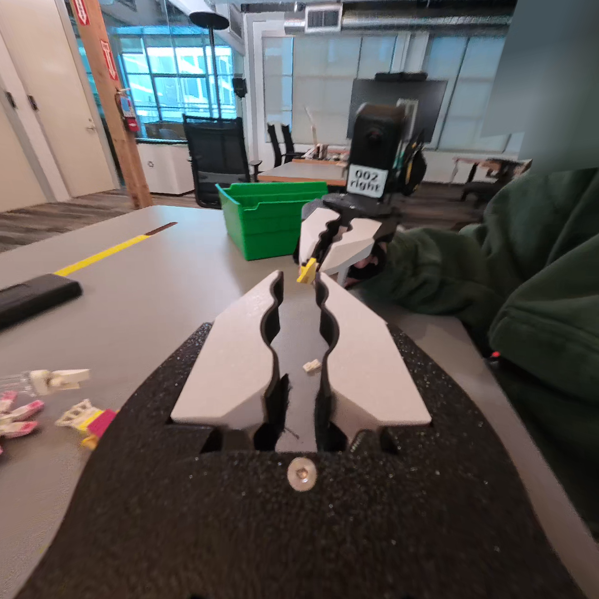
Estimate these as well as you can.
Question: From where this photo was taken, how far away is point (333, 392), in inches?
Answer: 2.8

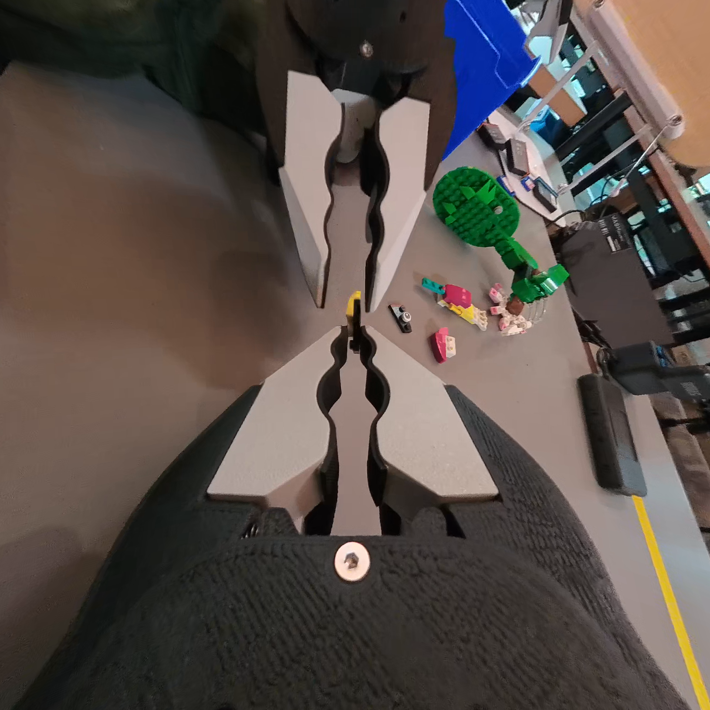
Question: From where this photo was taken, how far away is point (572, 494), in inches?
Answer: 11.3

